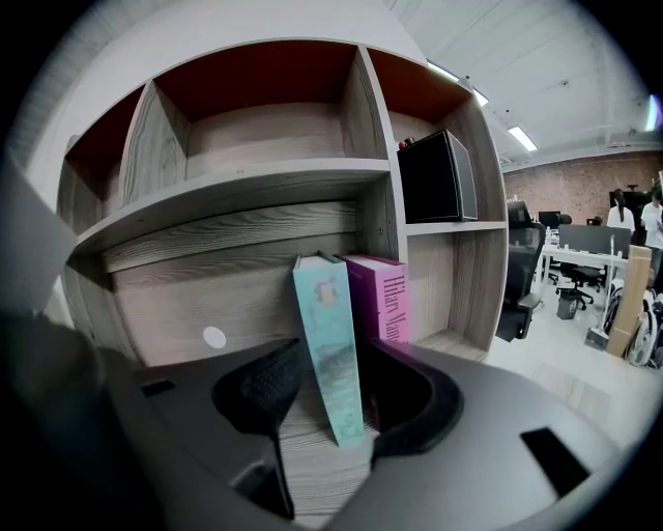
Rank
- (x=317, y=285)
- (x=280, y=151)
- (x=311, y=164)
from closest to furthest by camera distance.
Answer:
(x=317, y=285) → (x=311, y=164) → (x=280, y=151)

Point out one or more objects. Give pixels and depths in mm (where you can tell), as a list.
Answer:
- pink book [385, 295]: 117 mm
- white round cap [213, 338]: 245 mm
- black box [437, 176]: 162 mm
- teal book [329, 342]: 107 mm
- black office chair [517, 295]

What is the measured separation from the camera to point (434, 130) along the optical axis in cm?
27.7

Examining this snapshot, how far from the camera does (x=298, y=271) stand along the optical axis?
9.6 cm

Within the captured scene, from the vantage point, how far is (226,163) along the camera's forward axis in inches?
8.29

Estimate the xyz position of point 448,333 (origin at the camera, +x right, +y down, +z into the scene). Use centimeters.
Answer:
(29.4, 18.2, 34.2)

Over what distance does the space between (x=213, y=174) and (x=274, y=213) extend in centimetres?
12.1

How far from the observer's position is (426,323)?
343 mm

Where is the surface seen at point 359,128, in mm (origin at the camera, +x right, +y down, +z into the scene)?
(33, -186, 174)

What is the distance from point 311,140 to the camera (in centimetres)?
23.5

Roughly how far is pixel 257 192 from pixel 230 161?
14.9cm

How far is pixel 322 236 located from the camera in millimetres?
261

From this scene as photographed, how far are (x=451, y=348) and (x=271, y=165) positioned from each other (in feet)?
1.505

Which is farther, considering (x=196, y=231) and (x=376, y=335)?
(x=196, y=231)

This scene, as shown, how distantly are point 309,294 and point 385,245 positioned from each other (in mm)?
112

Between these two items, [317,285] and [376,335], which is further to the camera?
[376,335]

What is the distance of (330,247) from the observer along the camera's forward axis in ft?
0.878

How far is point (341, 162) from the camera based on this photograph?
0.417 ft
